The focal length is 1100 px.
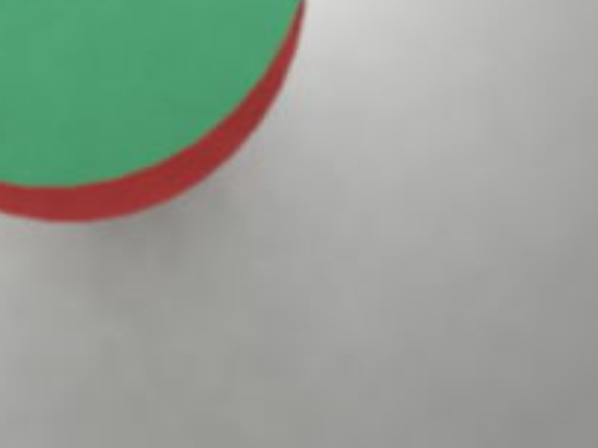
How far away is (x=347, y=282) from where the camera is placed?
0.713 feet

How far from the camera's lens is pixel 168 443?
0.706ft

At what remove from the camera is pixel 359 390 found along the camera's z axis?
0.724 ft

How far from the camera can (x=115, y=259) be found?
20.9 centimetres

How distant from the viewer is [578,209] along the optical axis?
22.4cm
